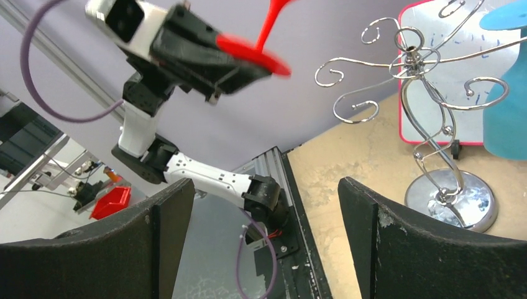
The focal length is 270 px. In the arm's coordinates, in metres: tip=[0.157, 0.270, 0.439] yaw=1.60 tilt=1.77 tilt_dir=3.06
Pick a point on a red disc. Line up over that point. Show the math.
Red disc: at (233, 45)
Going straight down, the gripper lands: below the picture
Offset right in the picture ≈ -0.019 m
Offset up in the picture ≈ 0.172 m
Picture right, in the arm's axes = (cos(yaw), sin(yaw)) = (cos(1.60), sin(1.60)) = (-0.029, 1.000)
Picture up, in the arm's axes = (-sin(yaw), cos(yaw)) = (-1.000, -0.029)
Move = offset right * picture right + offset up * picture up = -0.019 * (-0.029, 1.000) + 0.172 * (-1.000, -0.029) = (-0.171, -0.024) m
New position = tip + move = (0.157, 0.270) + (-0.171, -0.024) = (-0.014, 0.246) m
Length of the move = sqrt((-0.171)^2 + (-0.024)^2) = 0.173 m
Already lined up (within 0.02 m)? 0.173 >= 0.02, so no
